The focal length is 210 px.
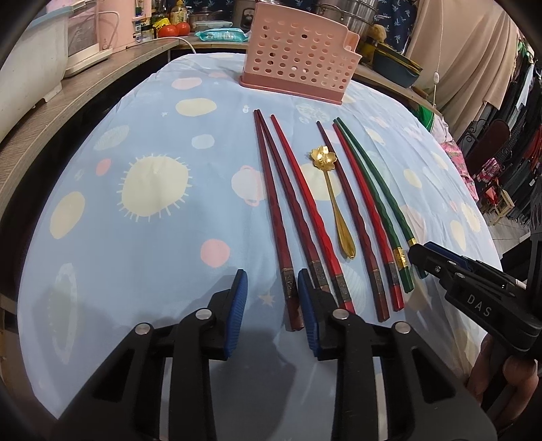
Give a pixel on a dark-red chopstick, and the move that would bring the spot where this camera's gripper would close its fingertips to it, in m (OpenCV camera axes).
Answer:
[275,217], offset (0.003, -0.036, 0.021)

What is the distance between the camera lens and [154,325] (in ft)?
0.312

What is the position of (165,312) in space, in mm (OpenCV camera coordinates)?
(-61, 54, 101)

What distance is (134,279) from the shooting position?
106mm

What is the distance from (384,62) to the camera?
58.1 cm

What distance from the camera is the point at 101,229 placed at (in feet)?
0.380

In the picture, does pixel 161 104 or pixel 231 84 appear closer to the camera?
pixel 161 104

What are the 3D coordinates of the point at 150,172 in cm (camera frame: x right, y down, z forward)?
(-10.2, -4.0, 15.2)

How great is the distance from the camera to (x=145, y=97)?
0.220m

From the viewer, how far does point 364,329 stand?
65mm

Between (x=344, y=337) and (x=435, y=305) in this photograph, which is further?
(x=435, y=305)

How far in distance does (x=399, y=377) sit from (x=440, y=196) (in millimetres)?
289

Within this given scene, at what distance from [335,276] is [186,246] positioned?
101mm

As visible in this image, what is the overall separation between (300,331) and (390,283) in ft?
0.267

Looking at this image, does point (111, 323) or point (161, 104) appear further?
point (161, 104)

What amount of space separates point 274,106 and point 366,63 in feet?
2.832

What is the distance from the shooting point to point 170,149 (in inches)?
6.71

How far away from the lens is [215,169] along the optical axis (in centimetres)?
16.8
